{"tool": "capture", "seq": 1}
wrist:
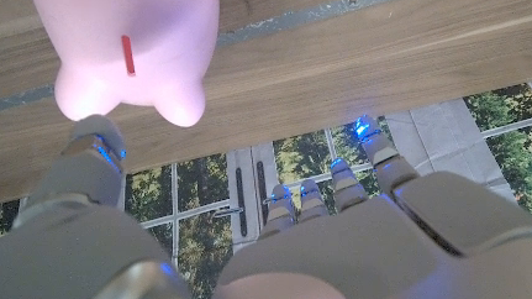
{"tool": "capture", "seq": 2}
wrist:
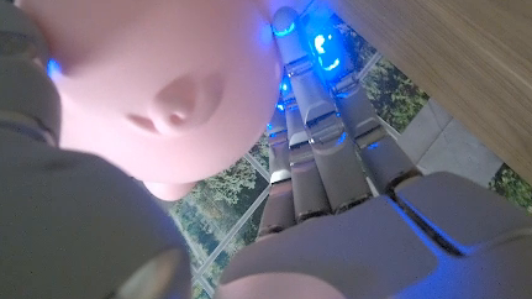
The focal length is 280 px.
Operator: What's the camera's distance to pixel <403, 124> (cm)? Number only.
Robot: 44.0
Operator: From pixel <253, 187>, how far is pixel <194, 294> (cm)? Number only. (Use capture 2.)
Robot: 19.1
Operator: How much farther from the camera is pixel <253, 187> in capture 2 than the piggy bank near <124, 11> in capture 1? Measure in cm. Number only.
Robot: 31.6
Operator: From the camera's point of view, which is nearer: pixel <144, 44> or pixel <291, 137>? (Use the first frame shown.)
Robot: pixel <144, 44>
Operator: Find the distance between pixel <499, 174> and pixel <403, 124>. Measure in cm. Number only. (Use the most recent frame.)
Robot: 16.4
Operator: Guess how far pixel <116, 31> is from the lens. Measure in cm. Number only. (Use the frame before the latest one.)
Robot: 17.9
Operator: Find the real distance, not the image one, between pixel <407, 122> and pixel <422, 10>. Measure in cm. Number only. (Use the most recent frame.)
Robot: 17.8
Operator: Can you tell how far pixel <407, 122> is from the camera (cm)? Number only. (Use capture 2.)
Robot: 43.8
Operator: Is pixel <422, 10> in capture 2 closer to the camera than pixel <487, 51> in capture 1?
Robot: Yes.
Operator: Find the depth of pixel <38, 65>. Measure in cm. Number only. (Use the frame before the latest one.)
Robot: 35.1
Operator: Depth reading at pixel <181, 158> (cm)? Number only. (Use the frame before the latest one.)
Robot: 58.6
